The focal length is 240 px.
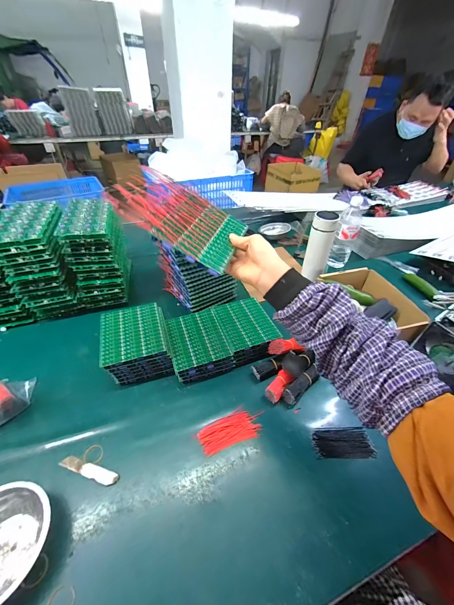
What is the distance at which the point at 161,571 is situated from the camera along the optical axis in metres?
0.319

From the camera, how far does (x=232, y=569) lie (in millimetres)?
320

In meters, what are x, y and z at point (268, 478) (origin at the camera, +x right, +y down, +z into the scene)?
(0.068, 0.286, 0.397)

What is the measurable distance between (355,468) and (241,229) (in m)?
0.454

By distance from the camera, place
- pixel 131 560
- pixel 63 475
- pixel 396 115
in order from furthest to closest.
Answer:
pixel 396 115
pixel 63 475
pixel 131 560

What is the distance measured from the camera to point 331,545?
338mm

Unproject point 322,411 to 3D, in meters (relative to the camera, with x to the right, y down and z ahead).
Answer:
(0.191, 0.219, 0.488)

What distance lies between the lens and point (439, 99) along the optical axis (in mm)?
1109

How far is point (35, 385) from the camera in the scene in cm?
50.0

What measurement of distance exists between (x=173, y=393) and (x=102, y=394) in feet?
0.477

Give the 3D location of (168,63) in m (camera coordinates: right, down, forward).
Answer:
(-0.392, -1.605, 1.638)

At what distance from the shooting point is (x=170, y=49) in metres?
1.517

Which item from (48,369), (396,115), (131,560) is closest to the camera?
(131,560)

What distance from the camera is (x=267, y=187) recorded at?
236.6cm

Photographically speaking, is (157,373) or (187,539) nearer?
(187,539)

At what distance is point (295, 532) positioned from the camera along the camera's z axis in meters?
0.348

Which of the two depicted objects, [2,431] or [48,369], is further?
[48,369]

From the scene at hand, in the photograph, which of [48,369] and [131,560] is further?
[48,369]

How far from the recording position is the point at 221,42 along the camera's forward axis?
1425 mm

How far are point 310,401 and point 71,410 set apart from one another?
47.2 centimetres

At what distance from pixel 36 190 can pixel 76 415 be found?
1.874 m

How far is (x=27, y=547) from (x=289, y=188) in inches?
96.27

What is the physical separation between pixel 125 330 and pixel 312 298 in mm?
394
